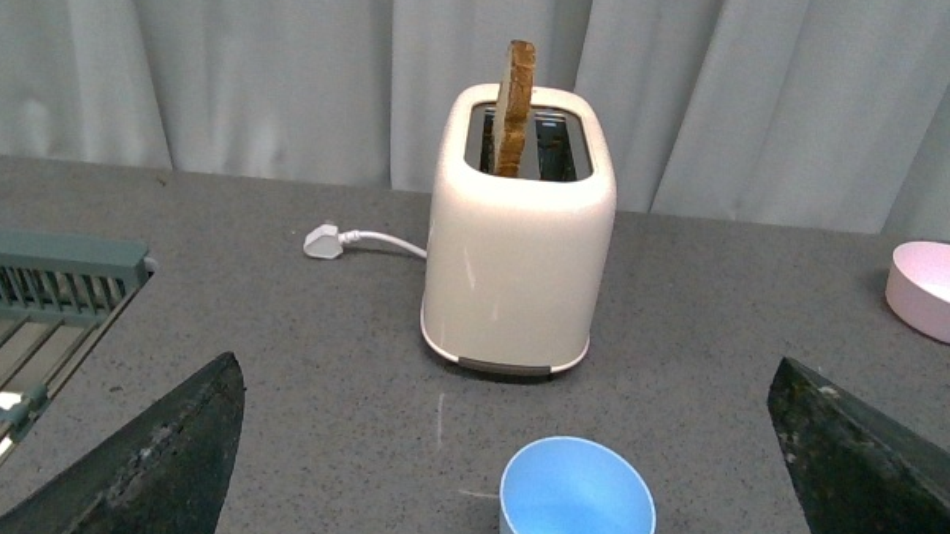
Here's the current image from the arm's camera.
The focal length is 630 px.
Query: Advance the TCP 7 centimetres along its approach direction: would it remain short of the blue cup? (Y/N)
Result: Y
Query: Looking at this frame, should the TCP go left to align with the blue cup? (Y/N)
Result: N
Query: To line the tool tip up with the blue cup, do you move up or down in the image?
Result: Needs to go down.
